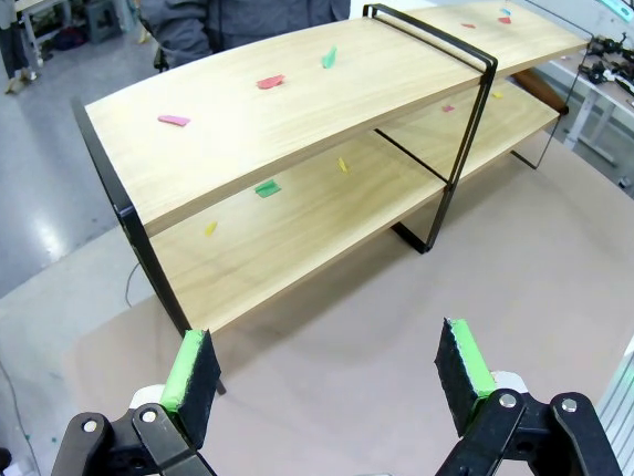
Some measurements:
Query: For this image, determine the depth of point (83, 240). Answer in metres. Just the number.
Result: 1.678
Query: How far back from the lens is the shelves seen at (304, 106) (metres)? Just the number.
Result: 0.342
Query: Say how far the shelves seen at (304, 106) is from point (518, 236). Answer in metres. Just the number.
Result: 0.549
Query: the depth at point (574, 41) (metres)? Just the number.
Result: 0.558
Query: Can you tell me which is farther away, point (492, 349) or point (16, 146)?
Result: point (16, 146)
